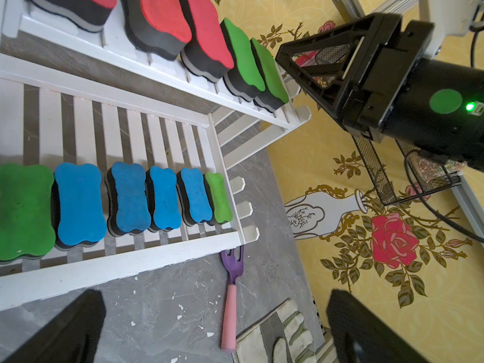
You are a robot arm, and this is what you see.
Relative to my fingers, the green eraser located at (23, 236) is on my left.
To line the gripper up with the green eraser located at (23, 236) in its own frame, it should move 13.9 cm left and 3.3 cm down.
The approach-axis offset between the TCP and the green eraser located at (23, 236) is 7.4 cm.
